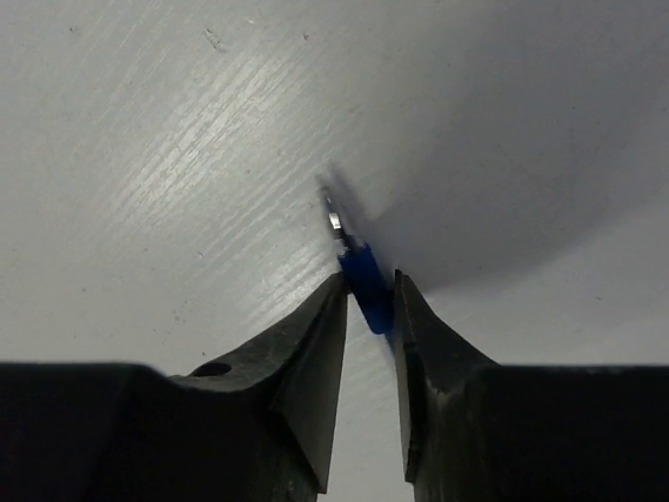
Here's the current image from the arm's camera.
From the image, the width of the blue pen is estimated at 1 cm.
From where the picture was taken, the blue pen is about 15 cm away.
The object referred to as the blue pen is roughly 5 cm long.
